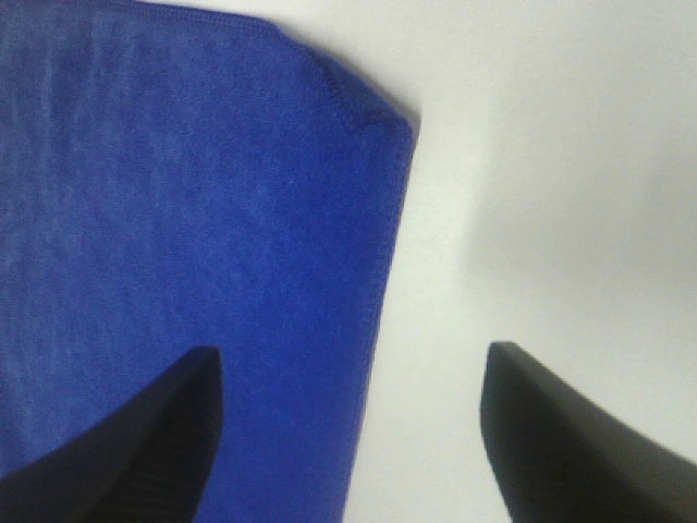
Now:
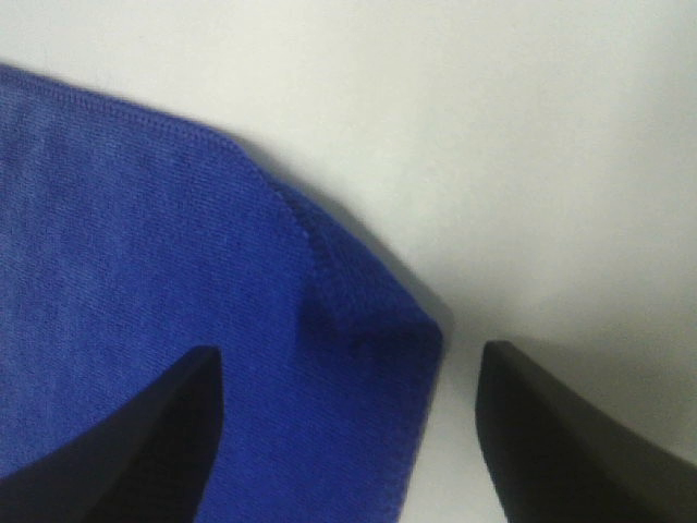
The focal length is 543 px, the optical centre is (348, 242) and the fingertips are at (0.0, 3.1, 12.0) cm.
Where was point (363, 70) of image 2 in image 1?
out of view
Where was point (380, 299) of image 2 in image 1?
[369, 104]
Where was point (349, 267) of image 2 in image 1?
[349, 88]
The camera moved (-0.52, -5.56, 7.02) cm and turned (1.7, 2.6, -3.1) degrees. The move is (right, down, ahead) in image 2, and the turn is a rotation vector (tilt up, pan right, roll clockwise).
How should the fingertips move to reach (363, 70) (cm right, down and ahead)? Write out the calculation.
Same point in image 1: out of view, so can't triangulate
Depth by eye: about 13.8 cm
Right of the camera = (x - centre x) * depth / focal length = (363 - 348) * 13.8 / 543 = 0.4 cm
Down from the camera = (y - centre y) * depth / focal length = (70 - 242) * 13.8 / 543 = -4.4 cm
Offset = (right, down, depth) - fingertips = (0.4, -4.4, 13.8) - (0.0, 3.1, 12.0) = (0.4, -7.5, 1.8) cm
Is that point where the fingertips would close? no
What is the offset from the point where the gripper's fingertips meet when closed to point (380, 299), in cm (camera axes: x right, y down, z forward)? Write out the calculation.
Same point in image 1: (369, 104)
Lens distortion: small
With the camera's turn undone = (369, 104) rotated by (-1.7, -2.6, 3.1) degrees = (351, 122)
Shift in y = 122 - 299 = -177 px
Pixels from centre = 122 - 242 = -120 px
Depth = (focal length * move down - pixels from centre * move ahead) / shift = (543 * (-5.56) - (-120) * 7.02) / (-177) = (-3019.08 - (-842.4)) / (-177) = -2176.68 / (-177) = 12.3 cm
Right of the camera = (x - centre x) * depth / focal length = (380 - 348) * 12.3 / 543 = 0.7 cm
Down from the camera = (y - centre y) * depth / focal length = (299 - 242) * 12.3 / 543 = 1.3 cm
Offset = (right, down, depth) - fingertips = (0.7, 1.3, 12.3) - (0.0, 3.1, 12.0) = (0.7, -1.8, 0.3) cm
Is that point where the fingertips would close? maybe
